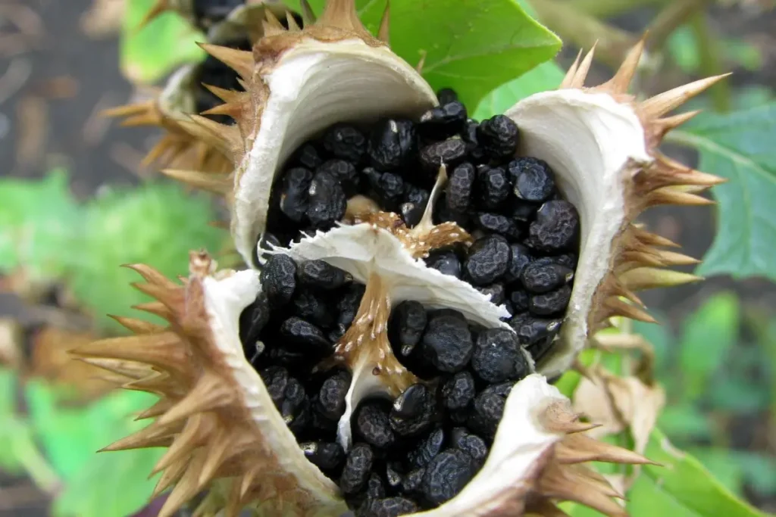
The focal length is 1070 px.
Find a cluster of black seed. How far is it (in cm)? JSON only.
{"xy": [467, 198], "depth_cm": 5.9}
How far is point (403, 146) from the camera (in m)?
0.059
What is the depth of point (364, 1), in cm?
5.9
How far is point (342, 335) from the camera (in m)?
0.058
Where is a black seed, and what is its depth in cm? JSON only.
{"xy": [447, 342], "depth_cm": 5.7}
